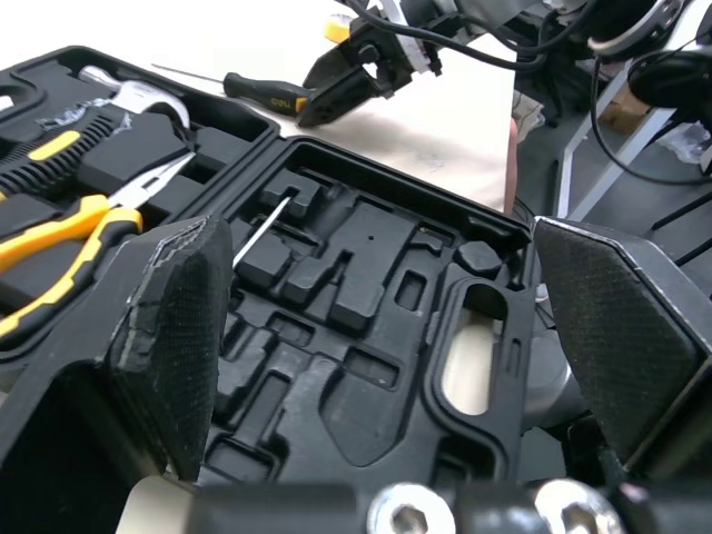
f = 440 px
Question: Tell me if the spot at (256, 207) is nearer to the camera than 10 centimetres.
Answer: no

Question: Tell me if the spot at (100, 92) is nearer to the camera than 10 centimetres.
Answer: no

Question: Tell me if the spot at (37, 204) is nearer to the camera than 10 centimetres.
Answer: no

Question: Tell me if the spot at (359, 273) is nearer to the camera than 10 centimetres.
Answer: no

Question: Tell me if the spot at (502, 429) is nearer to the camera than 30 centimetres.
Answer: yes

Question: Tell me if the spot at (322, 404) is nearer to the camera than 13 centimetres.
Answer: no

